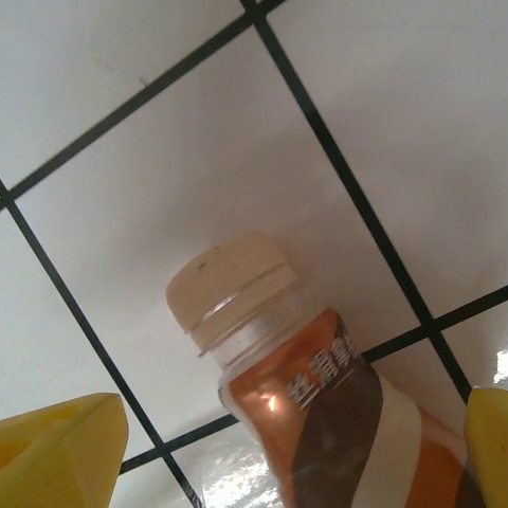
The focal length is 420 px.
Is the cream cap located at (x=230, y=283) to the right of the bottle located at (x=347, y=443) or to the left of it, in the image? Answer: Left.
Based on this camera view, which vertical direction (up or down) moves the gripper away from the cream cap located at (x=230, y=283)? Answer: Down.
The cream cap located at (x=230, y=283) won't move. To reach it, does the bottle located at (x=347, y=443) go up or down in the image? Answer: Up.
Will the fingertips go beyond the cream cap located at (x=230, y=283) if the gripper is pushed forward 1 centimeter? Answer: No.
